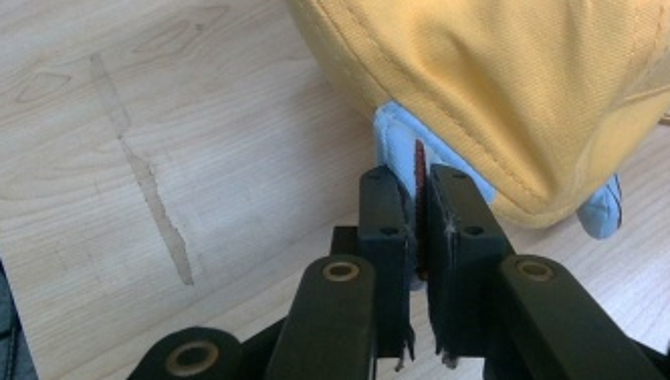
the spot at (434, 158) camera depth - 114 mm
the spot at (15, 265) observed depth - 237 mm
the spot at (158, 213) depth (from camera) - 238 mm
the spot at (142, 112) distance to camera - 256 mm
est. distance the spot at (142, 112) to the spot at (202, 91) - 35 mm
